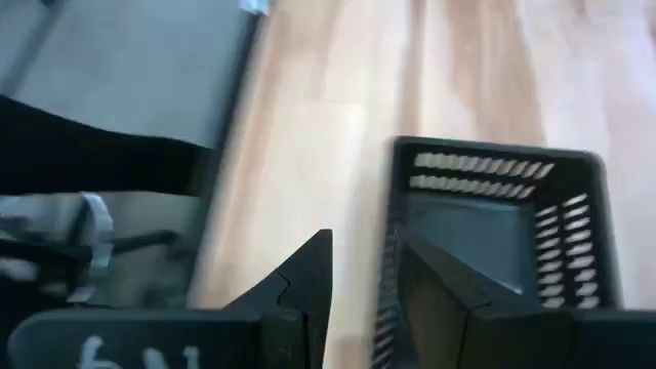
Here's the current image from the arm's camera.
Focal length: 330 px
Estimate the straight-line distance from the gripper tips to the black basket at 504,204. Use millimetres. Reply in plain English. Close to 163 millimeters.
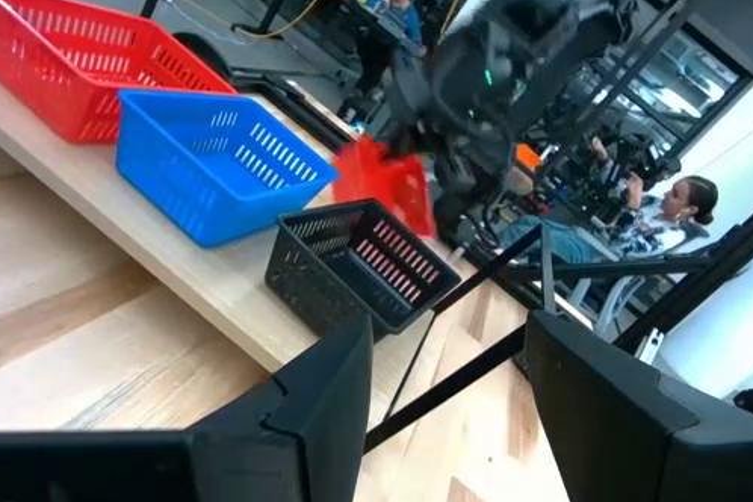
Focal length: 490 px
Estimate the straight-line distance from the gripper tips to the blue basket at 201,179. Use millimetres. Reply in plain English. Close to 251 millimeters.
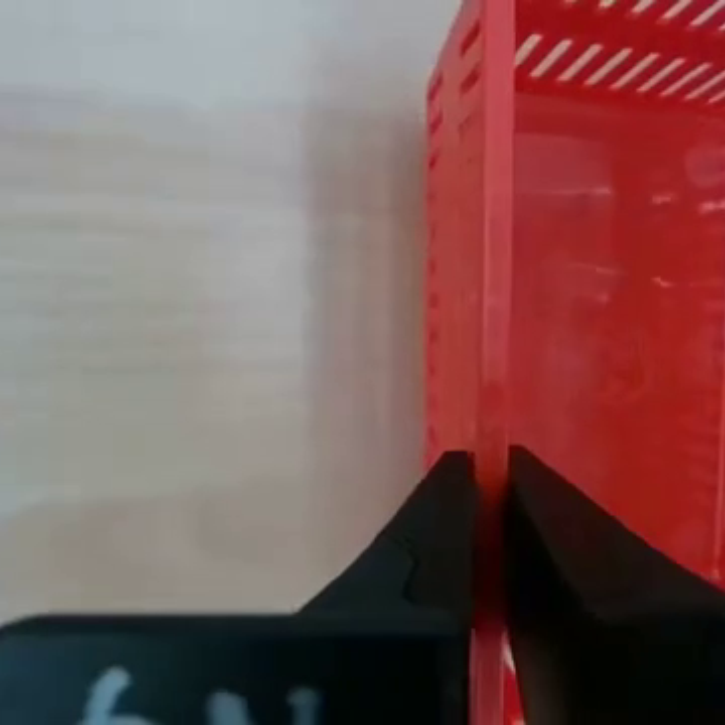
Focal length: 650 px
Estimate the straight-line distance from the gripper tips to the red basket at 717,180. Use millimetres. Reply in plain English. Close to 113 millimeters.
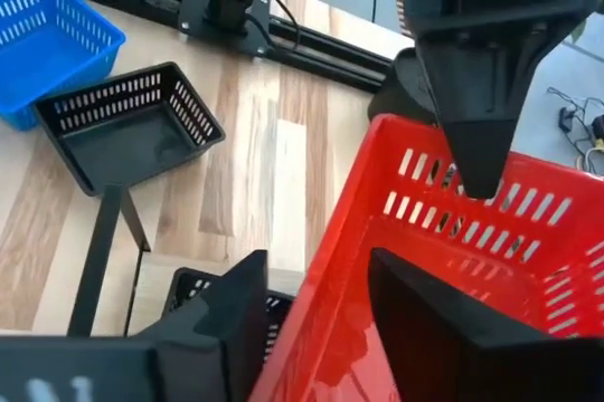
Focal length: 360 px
Estimate the straight-line distance from the gripper tips to the red basket at 535,249. Use millimetres. Reply in plain English. Close to 133 millimeters.
